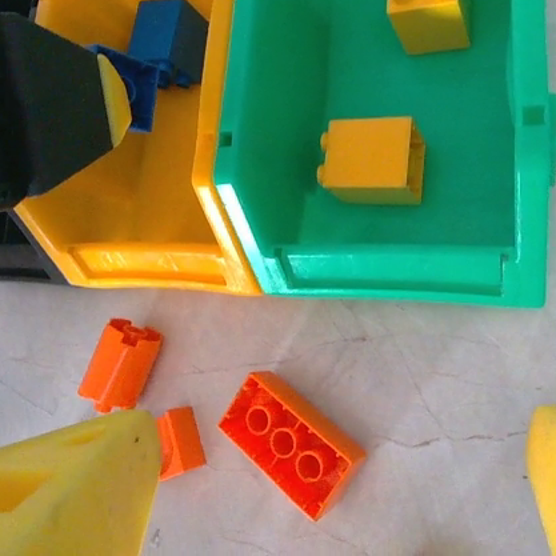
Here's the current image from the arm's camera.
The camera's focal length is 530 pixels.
Estimate how far from the lens the green bin seen at (379,270) is.
21.3 centimetres
What would it take, sideways and vertically, for the arm to point at the small orange group seen at (292,442)?
left 2.0 centimetres and down 11.9 centimetres
The green bin seen at (379,270) sits on which side of the fingers, left or right?
right
I need the approach-axis distance from the fingertips to the small orange group seen at (292,442).
10.8 centimetres
